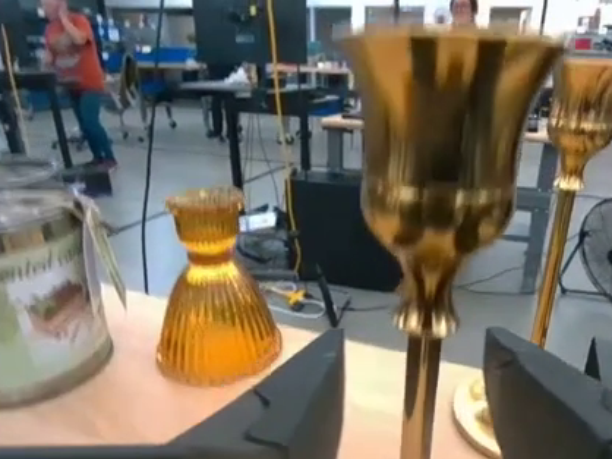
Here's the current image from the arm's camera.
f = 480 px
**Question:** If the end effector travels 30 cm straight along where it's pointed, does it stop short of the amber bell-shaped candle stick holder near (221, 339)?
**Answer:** Nope.

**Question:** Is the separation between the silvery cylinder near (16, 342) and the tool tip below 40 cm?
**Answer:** Yep.

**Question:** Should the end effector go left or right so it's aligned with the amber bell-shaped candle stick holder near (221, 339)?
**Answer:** left

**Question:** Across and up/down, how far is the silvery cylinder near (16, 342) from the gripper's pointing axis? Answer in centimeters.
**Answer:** left: 17.3, then down: 5.2

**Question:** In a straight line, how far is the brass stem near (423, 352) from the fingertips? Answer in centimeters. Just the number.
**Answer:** 0.9

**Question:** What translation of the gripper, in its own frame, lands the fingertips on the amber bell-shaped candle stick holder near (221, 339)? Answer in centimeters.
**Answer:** left: 9.1, then down: 6.8, then forward: 12.5

